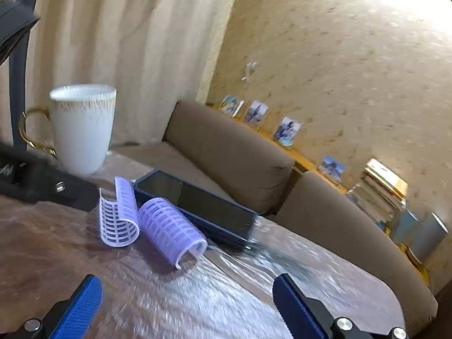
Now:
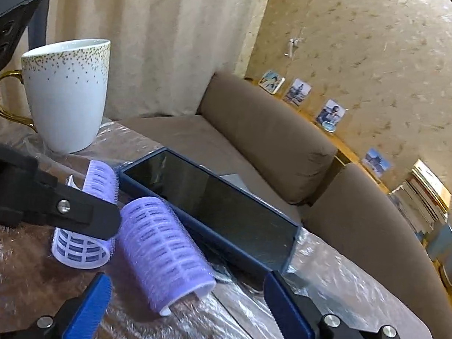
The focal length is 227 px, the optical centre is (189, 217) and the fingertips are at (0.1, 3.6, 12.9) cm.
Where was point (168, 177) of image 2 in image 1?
[165, 189]
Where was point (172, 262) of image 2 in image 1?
[180, 231]
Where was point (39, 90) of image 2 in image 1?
[67, 127]
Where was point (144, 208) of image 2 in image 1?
[156, 204]
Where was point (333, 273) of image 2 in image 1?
[287, 243]
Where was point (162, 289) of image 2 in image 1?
[176, 246]
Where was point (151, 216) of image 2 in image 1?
[162, 208]
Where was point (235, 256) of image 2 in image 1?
[217, 233]
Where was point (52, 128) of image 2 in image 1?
[73, 156]
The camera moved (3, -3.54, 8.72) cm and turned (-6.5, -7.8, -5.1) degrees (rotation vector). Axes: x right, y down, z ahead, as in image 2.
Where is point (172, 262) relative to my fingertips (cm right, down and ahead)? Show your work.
Same point in image 1: (180, 231)
Lens distortion: small
Corrected for the turn = (180, 231) rotated by (6.5, 7.8, 5.1) degrees = (211, 206)
Parallax in y = 206 − 262 = -56 px
Pixels from centre = 206 − 217 = -11 px
Depth = (focal length × move down − pixels from centre × move ahead) ÷ parallax = (227 × (-3.54) − (-11) × 8.72) ÷ (-56) = (-803.58 − (-95.92)) ÷ (-56) = -707.66 ÷ (-56) = 12.6 cm
Right of the camera = (x − centre x) × depth ÷ focal length = (172 − 189) × 12.6 ÷ 227 = -0.9 cm
Down from the camera = (y − centre y) × depth ÷ focal length = (262 − 217) × 12.6 ÷ 227 = 2.5 cm
Offset = (right, down, depth) − fingertips = (-0.9, 2.5, 12.6) − (0.1, 3.6, 12.9) = (-1.0, -1.1, -0.3) cm
Is that point where the fingertips would close? maybe
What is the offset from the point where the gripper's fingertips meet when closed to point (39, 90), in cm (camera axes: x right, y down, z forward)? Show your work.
Same point in image 1: (67, 127)
Lens distortion: too large to triangulate
Depth by eye ≈ 14.6 cm
Right of the camera ≈ -13.3 cm
Down from the camera ≈ -11.3 cm
Offset = (right, down, depth) − fingertips = (-13.3, -11.3, 14.6) − (0.1, 3.6, 12.9) = (-13.4, -14.9, 1.7) cm
Is that point where the fingertips would close? no
